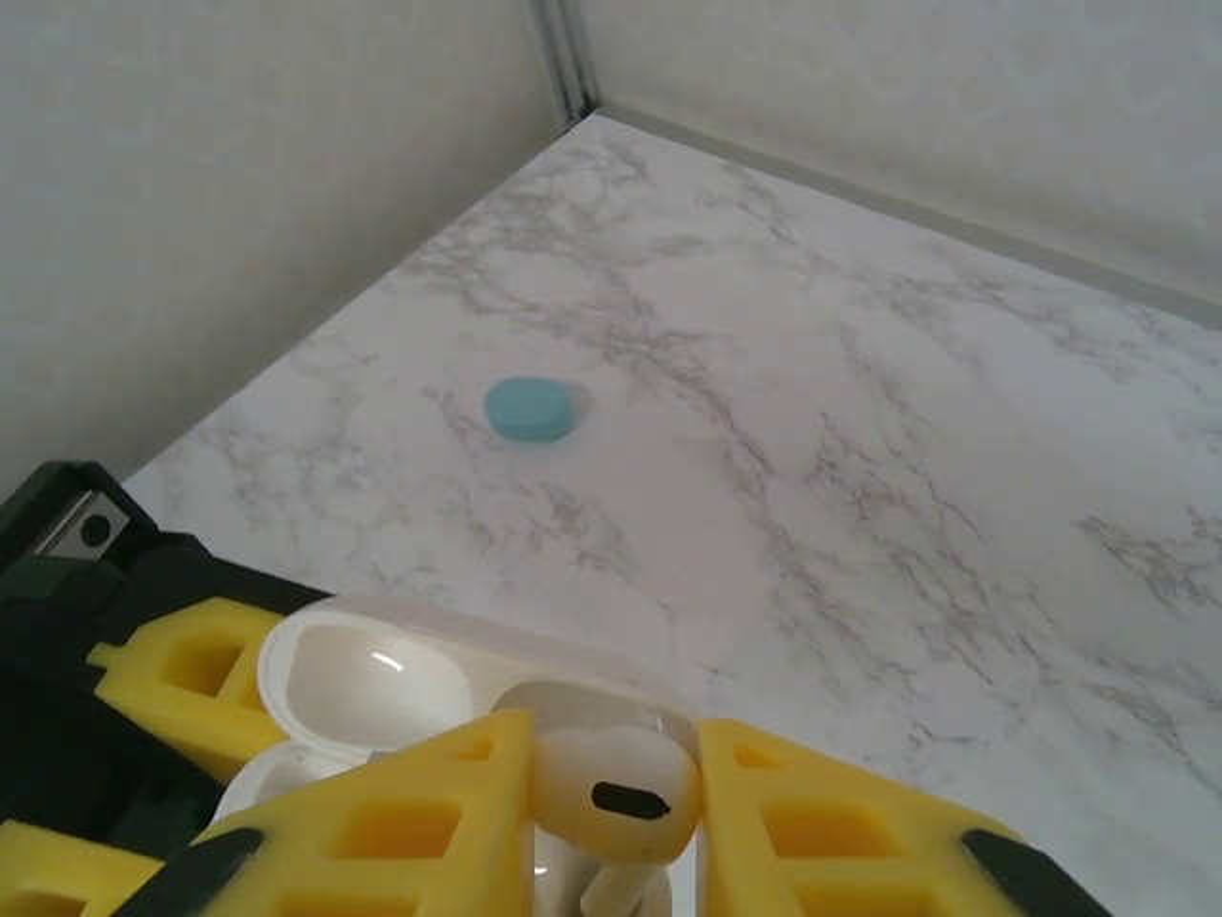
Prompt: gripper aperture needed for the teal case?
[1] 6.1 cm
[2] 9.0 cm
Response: 1

